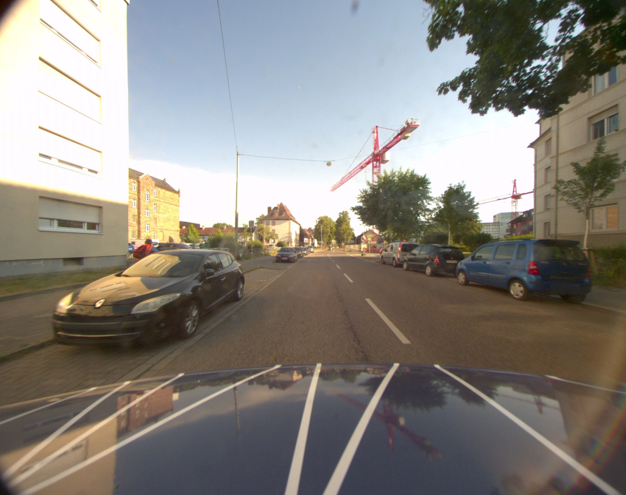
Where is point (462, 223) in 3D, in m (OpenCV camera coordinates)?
(10.73, -1.70, 16.05)

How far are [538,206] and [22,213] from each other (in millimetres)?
41210

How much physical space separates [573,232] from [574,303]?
52.9 ft

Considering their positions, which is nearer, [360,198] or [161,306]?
[161,306]

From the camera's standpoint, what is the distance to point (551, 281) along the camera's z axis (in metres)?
5.49

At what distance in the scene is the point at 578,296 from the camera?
5495 mm

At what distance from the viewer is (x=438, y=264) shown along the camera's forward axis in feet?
33.9

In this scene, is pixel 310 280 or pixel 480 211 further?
pixel 480 211

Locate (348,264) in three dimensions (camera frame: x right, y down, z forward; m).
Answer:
(3.25, 1.56, 20.52)

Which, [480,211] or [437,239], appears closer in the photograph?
[480,211]

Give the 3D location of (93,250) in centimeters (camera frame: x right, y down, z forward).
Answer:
(-1065, 13, 1149)

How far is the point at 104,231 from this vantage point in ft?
39.4

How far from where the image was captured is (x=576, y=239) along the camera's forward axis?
1552cm

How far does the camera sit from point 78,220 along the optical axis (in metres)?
10.9

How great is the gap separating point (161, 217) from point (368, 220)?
60393mm

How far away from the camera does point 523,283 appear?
5750mm

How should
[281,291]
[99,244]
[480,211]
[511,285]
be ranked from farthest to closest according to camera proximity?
[480,211]
[99,244]
[281,291]
[511,285]

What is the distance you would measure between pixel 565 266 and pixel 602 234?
47.7ft

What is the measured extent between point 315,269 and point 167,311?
42.2 feet

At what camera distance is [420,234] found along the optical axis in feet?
88.3

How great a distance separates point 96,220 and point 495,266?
56.4 feet

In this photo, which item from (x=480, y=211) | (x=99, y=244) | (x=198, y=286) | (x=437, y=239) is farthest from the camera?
(x=437, y=239)

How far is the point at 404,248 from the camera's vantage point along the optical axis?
1497cm
